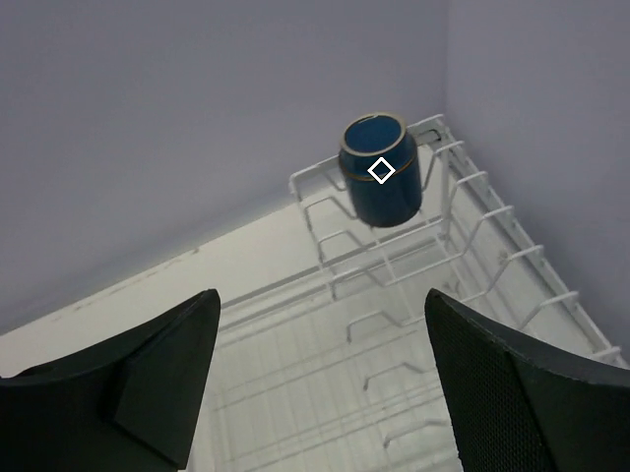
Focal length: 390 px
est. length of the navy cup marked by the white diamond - 9 centimetres
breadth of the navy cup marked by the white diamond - 6 centimetres
